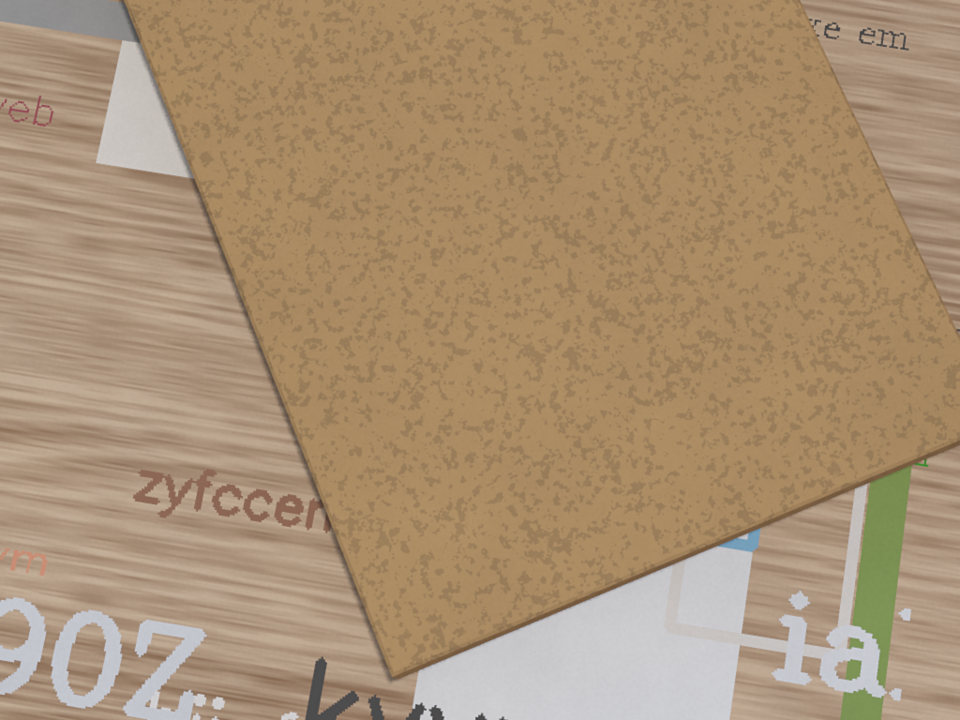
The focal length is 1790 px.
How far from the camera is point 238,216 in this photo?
0.411 meters

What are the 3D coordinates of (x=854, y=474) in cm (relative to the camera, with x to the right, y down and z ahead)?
(8.3, 2.5, 39.8)

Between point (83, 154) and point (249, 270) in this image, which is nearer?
point (249, 270)

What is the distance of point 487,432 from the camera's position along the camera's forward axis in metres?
0.400

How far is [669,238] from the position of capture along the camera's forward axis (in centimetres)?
40.9

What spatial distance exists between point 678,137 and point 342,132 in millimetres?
77

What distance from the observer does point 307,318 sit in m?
0.406

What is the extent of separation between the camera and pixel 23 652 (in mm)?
419

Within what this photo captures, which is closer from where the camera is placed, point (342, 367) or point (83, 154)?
point (342, 367)

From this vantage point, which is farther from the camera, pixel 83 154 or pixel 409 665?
pixel 83 154

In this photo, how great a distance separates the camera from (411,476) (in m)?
0.399

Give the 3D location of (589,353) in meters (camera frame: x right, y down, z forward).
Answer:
(0.025, -0.001, 0.404)

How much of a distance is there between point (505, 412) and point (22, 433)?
118 mm

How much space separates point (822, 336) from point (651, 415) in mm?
43

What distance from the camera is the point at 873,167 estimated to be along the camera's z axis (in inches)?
16.20

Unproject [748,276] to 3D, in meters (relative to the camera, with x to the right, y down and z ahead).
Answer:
(0.061, -0.019, 0.407)

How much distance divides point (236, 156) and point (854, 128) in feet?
0.467

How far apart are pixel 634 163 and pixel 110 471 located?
14.3 centimetres

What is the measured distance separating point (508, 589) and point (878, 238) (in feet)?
0.380

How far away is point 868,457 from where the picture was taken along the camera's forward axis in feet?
1.308

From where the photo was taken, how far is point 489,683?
0.416 meters
